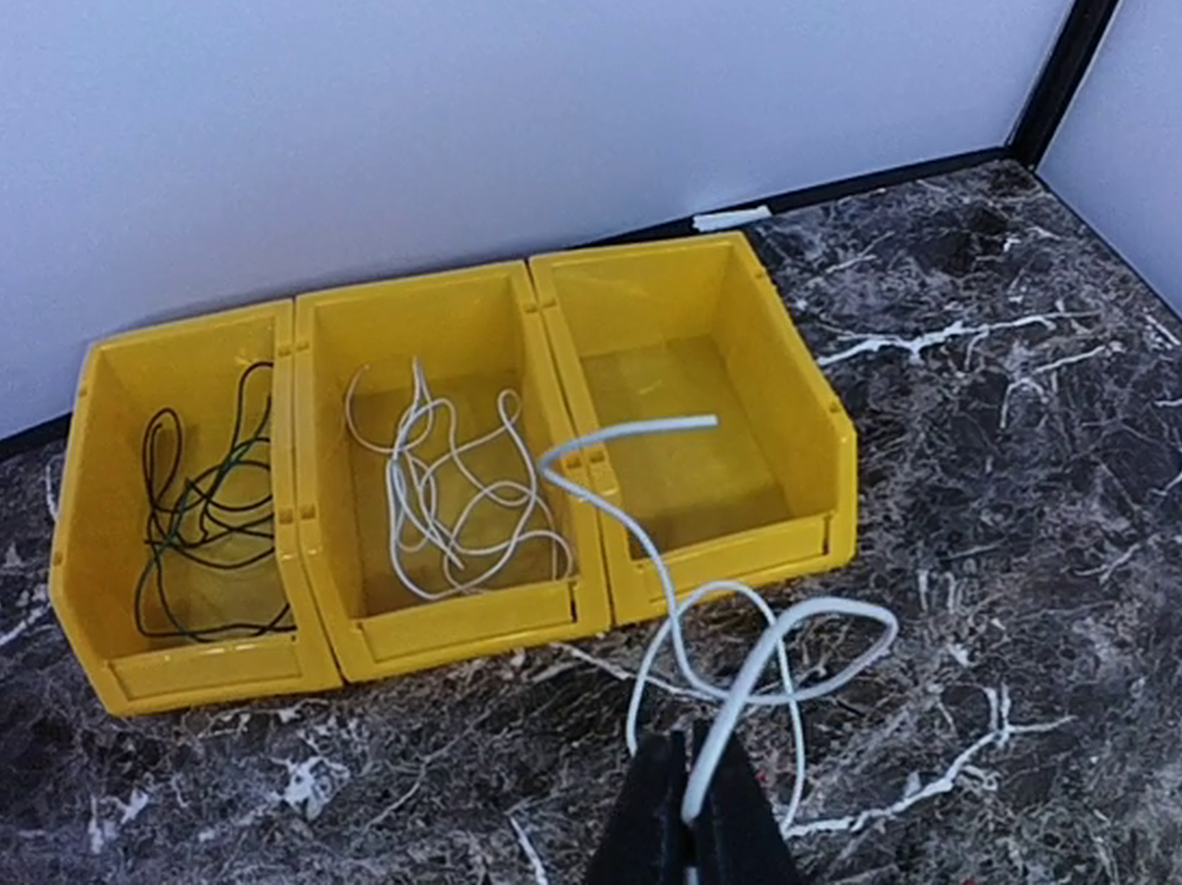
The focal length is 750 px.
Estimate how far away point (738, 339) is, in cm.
41.2
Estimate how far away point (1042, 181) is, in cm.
64.9
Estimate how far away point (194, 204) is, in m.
0.342
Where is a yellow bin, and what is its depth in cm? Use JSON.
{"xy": [664, 330], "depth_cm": 43.6}
